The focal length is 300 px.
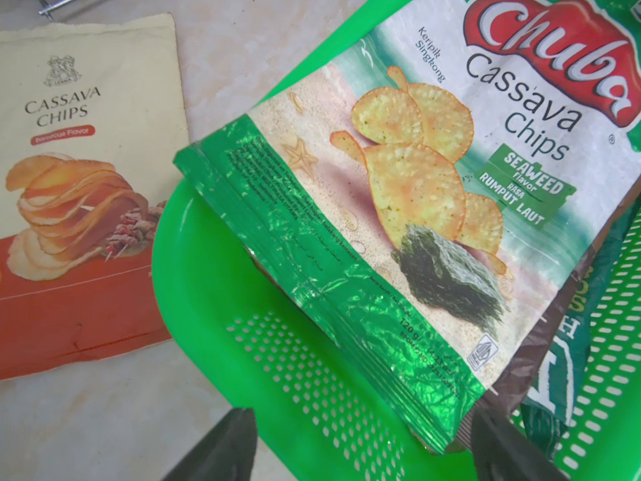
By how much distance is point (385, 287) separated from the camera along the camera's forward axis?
15.2 centimetres

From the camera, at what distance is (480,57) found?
19.3 centimetres

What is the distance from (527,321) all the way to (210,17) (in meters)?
0.366

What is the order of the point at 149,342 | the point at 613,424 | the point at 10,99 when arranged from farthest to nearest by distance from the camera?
the point at 10,99
the point at 149,342
the point at 613,424

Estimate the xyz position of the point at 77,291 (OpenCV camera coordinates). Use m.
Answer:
(-0.178, 0.036, 0.241)

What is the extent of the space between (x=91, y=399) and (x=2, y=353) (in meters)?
0.064

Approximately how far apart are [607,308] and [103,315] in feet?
1.162

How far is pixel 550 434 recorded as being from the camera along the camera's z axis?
0.145 meters

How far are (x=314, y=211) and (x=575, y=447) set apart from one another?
0.583ft

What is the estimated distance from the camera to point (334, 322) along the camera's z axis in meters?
0.145

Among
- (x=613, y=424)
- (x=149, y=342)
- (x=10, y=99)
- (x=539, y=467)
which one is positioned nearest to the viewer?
(x=539, y=467)

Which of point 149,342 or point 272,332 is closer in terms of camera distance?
point 272,332

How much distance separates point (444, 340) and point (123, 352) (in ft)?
0.748

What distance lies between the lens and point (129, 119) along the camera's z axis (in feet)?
0.910

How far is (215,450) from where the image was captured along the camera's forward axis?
0.073 m

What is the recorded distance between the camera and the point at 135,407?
232 millimetres

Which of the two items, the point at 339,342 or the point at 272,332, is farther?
the point at 272,332

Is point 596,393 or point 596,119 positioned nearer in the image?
point 596,393

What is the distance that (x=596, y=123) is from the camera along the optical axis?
16.9 cm

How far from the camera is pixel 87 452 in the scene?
0.748ft

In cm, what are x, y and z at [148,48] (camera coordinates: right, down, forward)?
(-15.8, -16.7, 30.0)

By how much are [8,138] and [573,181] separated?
1.387 feet

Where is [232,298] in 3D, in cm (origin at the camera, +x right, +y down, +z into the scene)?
(-4.9, 3.1, 17.7)
